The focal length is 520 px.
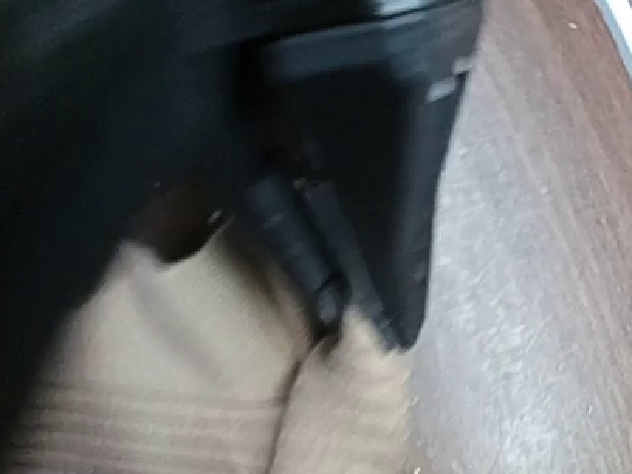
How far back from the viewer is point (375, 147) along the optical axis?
7.2 centimetres

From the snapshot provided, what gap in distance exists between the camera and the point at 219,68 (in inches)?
2.94

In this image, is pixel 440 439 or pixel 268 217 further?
pixel 440 439

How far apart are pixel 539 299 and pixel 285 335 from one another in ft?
0.240

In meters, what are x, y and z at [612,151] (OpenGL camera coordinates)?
(0.095, 0.028, -0.148)

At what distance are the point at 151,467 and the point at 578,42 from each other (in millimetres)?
187

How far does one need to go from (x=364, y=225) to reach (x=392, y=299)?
0.068 ft

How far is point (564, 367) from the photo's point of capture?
0.453 ft

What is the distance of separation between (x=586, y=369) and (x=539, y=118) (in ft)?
0.259

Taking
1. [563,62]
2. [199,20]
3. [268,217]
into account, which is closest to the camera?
[199,20]

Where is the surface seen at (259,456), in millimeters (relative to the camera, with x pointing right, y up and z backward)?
(-16, -57, -130)

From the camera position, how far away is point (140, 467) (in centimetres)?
12.8

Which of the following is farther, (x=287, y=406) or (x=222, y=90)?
(x=287, y=406)

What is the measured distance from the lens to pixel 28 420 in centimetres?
12.8

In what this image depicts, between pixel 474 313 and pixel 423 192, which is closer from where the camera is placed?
pixel 423 192

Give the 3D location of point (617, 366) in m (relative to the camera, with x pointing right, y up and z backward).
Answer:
(0.092, -0.041, -0.139)

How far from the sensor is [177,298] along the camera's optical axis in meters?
0.132

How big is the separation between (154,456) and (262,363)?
4.0 cm

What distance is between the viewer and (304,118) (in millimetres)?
71

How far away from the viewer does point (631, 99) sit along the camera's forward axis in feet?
0.497

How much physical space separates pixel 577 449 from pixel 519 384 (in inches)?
1.20

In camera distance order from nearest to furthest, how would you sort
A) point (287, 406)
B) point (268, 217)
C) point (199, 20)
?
point (199, 20) → point (268, 217) → point (287, 406)

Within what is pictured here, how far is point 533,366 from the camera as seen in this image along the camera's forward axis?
138 mm
